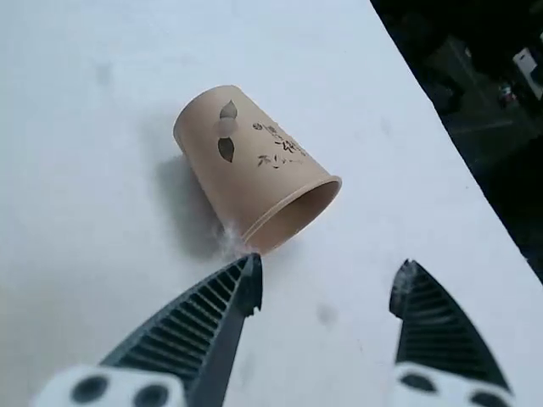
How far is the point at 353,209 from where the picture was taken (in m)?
0.28

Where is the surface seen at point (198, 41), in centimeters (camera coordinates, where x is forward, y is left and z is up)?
(27.8, 4.9, 11.2)

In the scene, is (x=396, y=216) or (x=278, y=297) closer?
(x=278, y=297)

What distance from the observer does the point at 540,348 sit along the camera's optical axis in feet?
0.99

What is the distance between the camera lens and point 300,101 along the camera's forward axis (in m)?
0.30

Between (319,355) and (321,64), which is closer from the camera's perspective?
(319,355)

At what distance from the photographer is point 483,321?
0.951ft

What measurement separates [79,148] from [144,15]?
4.47 inches

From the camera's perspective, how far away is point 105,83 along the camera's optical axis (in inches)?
9.33

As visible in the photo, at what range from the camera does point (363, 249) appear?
269mm

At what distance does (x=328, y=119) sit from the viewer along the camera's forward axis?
0.31 metres

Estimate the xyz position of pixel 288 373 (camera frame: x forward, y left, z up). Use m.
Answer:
(0.215, -0.012, -0.098)

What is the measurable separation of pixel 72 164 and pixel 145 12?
0.13 m

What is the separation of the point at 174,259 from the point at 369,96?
22.5 centimetres

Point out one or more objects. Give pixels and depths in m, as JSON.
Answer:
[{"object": "lone cup", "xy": [251, 165], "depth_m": 0.184}]

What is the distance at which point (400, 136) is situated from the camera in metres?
0.33

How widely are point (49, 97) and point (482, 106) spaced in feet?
5.88
